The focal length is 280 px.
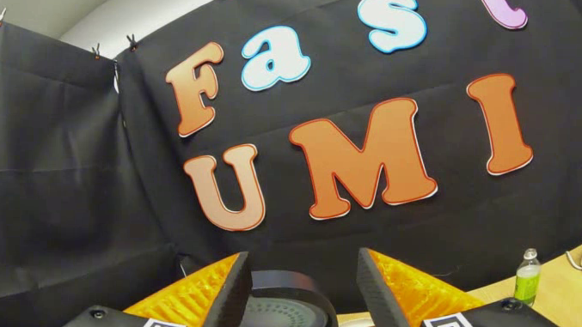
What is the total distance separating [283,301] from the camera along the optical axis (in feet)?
1.08

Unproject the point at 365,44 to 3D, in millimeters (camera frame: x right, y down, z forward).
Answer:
(212, -379, 685)

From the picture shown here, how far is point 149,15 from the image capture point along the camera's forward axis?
104.5cm

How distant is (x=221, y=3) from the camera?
87.7cm

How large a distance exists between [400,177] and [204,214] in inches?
26.77

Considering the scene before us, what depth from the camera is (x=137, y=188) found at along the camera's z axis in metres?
0.99

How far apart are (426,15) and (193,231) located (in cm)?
117.5

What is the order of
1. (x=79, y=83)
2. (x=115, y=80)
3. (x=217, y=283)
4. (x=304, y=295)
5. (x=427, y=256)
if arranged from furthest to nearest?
(x=115, y=80)
(x=79, y=83)
(x=427, y=256)
(x=304, y=295)
(x=217, y=283)

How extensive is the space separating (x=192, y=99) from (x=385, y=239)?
32.05 inches

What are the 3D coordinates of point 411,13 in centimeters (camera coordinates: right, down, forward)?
(34.8, -48.1, 62.0)

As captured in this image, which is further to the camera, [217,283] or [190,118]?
[190,118]

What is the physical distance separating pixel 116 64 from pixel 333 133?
3.513 feet

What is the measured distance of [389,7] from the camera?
642 millimetres

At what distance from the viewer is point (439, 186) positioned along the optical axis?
0.64 metres

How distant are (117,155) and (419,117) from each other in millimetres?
1070

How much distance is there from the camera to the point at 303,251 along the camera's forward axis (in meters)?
0.80

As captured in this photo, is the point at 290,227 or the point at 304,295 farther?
the point at 290,227

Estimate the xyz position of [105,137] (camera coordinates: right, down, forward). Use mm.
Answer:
(-728, -93, 896)

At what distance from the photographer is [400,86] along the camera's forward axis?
0.66 m

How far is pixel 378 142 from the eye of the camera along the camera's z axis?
2.266 feet

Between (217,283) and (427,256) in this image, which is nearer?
(217,283)

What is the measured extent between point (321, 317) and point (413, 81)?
650 mm

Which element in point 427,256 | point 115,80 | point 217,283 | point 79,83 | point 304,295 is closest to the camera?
point 217,283
